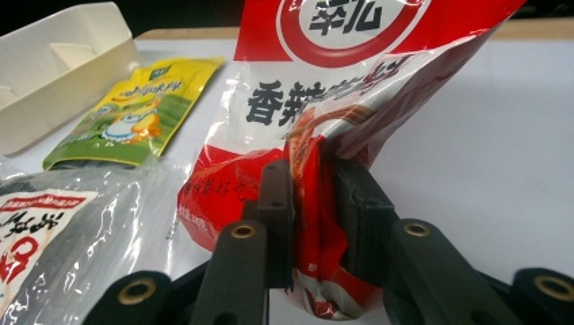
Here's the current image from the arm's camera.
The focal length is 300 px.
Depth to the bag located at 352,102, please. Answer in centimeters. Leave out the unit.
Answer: 9.0
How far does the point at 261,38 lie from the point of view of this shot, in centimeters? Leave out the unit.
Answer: 16.9
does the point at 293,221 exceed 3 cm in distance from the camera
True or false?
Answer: true
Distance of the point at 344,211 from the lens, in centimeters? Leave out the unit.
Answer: 8.3
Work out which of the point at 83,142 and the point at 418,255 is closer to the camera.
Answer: point at 418,255
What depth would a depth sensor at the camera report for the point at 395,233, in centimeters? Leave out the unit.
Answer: 6.6
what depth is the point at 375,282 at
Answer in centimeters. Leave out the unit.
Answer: 7.8
